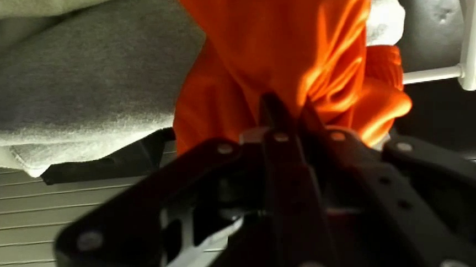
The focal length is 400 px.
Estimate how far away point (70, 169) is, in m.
1.508
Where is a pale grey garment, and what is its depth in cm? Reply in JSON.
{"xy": [64, 99], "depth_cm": 26.6}
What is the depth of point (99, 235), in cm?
8.6
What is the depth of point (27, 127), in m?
0.255
